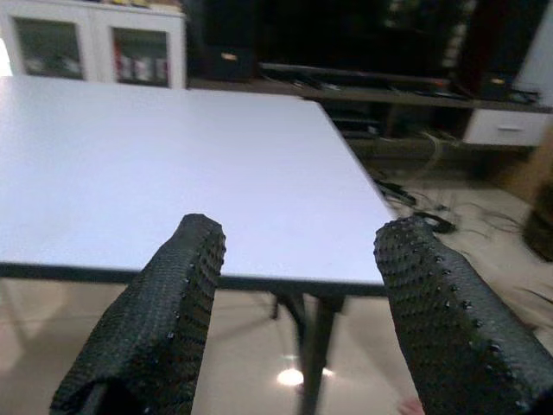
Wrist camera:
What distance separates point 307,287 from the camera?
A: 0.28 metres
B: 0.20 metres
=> A
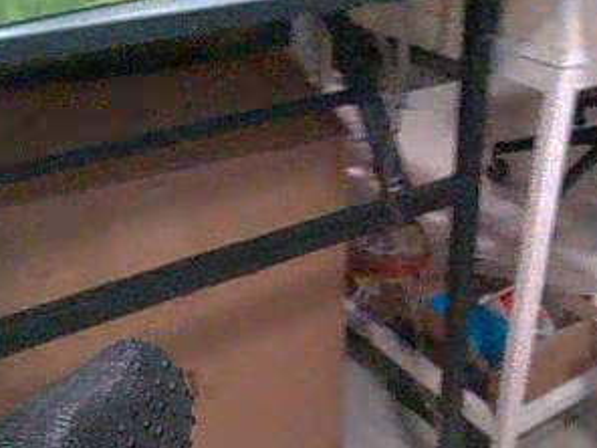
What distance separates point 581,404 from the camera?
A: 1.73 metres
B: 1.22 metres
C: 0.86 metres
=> B
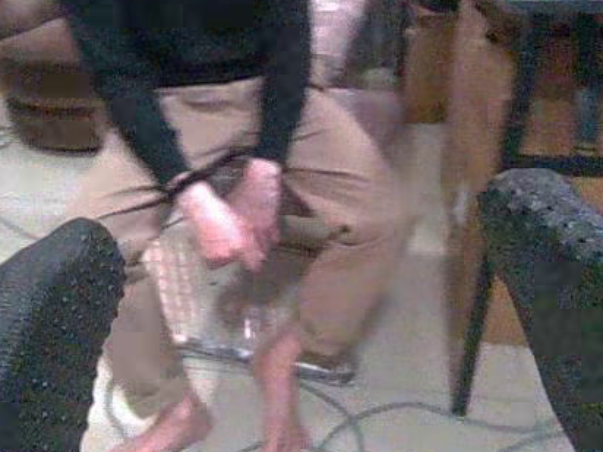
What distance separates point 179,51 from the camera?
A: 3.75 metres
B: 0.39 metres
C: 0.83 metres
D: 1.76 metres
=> C
